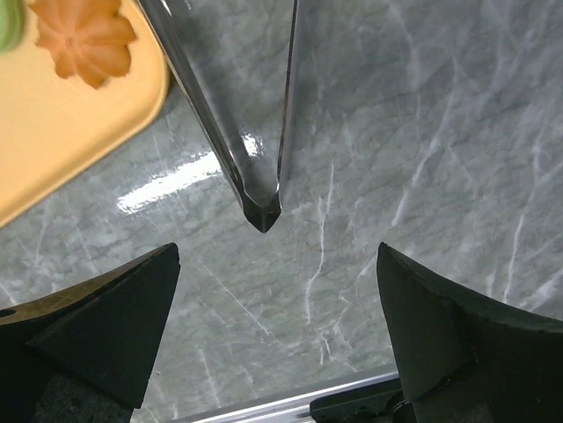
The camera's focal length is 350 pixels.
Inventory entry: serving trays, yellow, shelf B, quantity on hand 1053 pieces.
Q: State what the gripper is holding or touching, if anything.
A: Nothing; its fingers are open.
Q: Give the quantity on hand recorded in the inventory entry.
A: The quantity on hand is 1053 pieces.
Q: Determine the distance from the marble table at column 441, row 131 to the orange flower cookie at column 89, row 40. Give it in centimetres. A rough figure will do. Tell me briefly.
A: roughly 17 cm
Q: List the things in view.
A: Marbled surface, yellow-orange tray, orange flower-shaped item, round green item, V-shaped metal object, black object, gripper fingers
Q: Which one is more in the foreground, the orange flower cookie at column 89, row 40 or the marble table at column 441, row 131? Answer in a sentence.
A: The orange flower cookie sits closer.
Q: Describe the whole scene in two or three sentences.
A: A grey marbled surface with pale veins fills most of the view, with a shiny V-shaped metal object lying on it near the top. At the upper left is a yellow-orange tray holding an orange flower-shaped item and part of a round green one. Two dark gripper fingers reach in from the lower corners, and part of a black object shows at the bottom edge.
